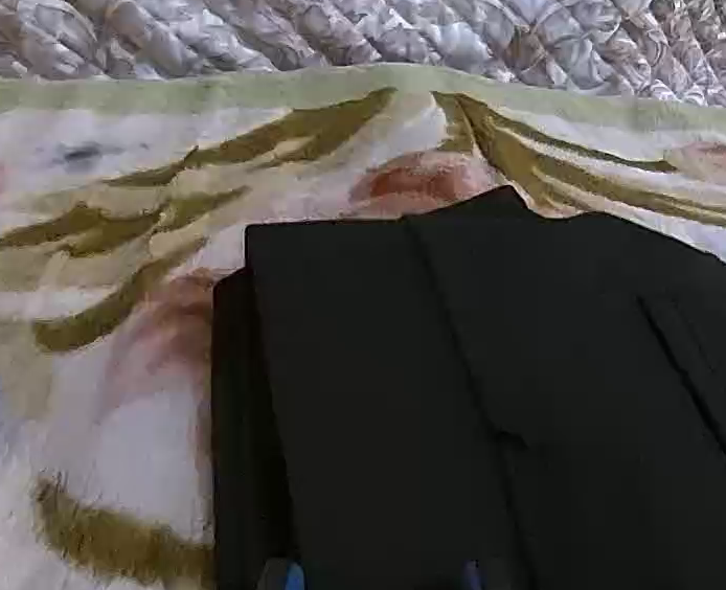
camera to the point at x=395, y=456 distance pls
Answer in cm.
Approximately 14 centimetres.
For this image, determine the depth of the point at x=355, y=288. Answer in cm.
Approximately 18 centimetres.
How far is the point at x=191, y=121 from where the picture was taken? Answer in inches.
Approximately 14 inches.
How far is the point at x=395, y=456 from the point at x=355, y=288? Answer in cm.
Approximately 6 centimetres.
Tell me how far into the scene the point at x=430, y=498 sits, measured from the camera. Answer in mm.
Approximately 128 millimetres.
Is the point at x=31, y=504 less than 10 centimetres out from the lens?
No.
